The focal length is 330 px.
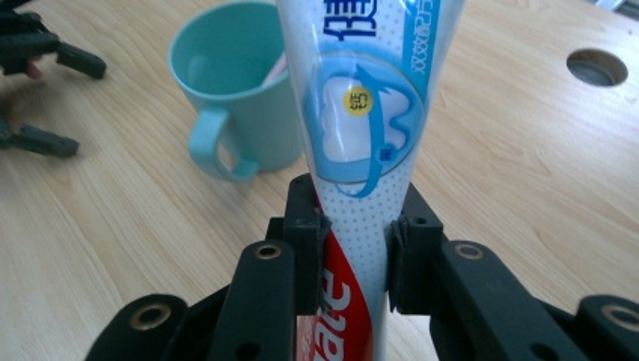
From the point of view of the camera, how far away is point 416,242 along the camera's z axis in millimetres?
74

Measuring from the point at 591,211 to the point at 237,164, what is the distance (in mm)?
265

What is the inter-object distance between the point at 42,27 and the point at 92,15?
10.4 centimetres

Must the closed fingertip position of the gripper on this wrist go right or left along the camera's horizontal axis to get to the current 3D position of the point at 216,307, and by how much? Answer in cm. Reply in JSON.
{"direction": "left", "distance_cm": 2.9}

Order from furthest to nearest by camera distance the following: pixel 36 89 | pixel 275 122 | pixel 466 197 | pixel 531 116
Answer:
pixel 36 89, pixel 531 116, pixel 466 197, pixel 275 122

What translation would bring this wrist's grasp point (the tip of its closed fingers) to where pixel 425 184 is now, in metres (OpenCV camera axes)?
(0.076, -0.003, 0.148)

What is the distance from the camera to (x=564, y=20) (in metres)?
0.335

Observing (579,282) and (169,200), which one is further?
(169,200)

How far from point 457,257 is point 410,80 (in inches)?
1.50

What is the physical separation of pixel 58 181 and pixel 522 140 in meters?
0.401

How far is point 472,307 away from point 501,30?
0.367 metres

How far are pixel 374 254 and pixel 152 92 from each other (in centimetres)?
32.3

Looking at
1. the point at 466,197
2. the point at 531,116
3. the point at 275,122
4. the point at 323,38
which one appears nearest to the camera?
the point at 323,38

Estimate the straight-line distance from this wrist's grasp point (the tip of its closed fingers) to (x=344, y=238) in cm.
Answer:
3.5

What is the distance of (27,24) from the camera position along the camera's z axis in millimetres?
297

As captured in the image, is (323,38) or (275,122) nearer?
(323,38)

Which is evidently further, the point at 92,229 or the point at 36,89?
the point at 36,89

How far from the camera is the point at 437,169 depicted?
0.265 meters

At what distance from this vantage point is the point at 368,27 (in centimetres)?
6.2

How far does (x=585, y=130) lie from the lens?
0.273 m

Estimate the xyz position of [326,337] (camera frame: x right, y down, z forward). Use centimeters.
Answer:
(0.2, 4.1, 8.5)

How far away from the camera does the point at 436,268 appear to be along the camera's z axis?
7.3 centimetres

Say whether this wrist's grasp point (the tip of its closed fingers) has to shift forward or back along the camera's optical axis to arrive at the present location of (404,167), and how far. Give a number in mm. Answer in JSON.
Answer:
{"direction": "back", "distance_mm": 39}

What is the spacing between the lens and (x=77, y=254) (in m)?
0.252

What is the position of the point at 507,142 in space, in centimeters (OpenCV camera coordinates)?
(15.8, -3.2, 27.3)

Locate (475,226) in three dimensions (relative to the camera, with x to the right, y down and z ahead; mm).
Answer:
(116, 34, 241)

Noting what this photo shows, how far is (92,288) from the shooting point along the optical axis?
0.240m
